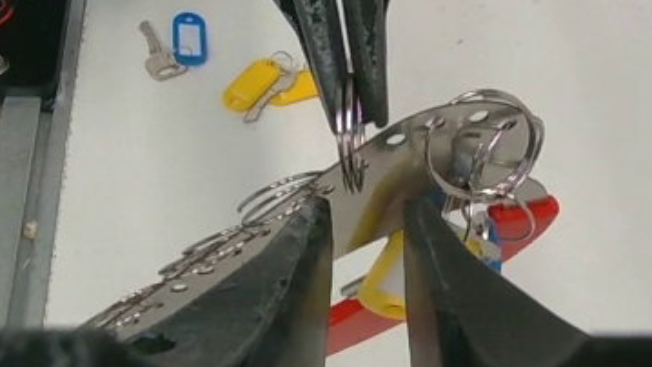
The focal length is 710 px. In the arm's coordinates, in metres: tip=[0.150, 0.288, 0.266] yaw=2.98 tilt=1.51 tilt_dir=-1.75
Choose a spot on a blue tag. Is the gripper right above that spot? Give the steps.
Blue tag: at (187, 28)
Spot straight below the gripper: (359, 233)
Gap right in the image ≈ -0.083 m
Gap up in the image ≈ 0.272 m
Image right, in the arm's axes = (cos(yaw), sin(yaw)) = (cos(2.98), sin(2.98)) = (-0.987, 0.161)
Image up, in the arm's axes = (-sin(yaw), cos(yaw)) = (-0.161, -0.987)
Move = gap right · image right + gap up · image up = -0.083 · (-0.987, 0.161) + 0.272 · (-0.161, -0.987) = (0.038, -0.282) m
New position = tip + move = (0.150, 0.288) + (0.038, -0.282) = (0.188, 0.006) m
Length of the move = √(0.038² + (-0.282)²) = 0.285 m
Lined up (within 0.02 m)? 0.285 ≥ 0.02, so no
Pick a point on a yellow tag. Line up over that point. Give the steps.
Yellow tag: at (256, 79)
Spot straight below the gripper: (359, 233)
Gap right in the image ≈ -0.032 m
Gap up in the image ≈ 0.233 m
Image right, in the arm's axes = (cos(yaw), sin(yaw)) = (cos(2.98), sin(2.98)) = (-0.987, 0.161)
Image up, in the arm's axes = (-sin(yaw), cos(yaw)) = (-0.161, -0.987)
Move = gap right · image right + gap up · image up = -0.032 · (-0.987, 0.161) + 0.233 · (-0.161, -0.987) = (-0.006, -0.235) m
New position = tip + move = (0.150, 0.288) + (-0.006, -0.235) = (0.144, 0.053) m
Length of the move = √((-0.006)² + (-0.235)²) = 0.235 m
Lined up before moving (within 0.02 m)? 0.235 ≥ 0.02, so no
